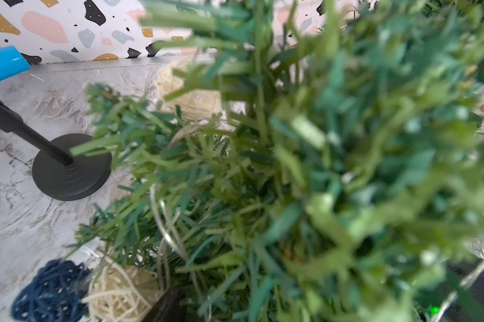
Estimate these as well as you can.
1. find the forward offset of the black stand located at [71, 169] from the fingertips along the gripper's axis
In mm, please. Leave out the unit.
258
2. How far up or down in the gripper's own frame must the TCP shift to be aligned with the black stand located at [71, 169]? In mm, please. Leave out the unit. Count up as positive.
-68
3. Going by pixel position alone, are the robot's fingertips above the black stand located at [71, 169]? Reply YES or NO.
NO.
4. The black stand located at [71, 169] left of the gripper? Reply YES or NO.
YES.
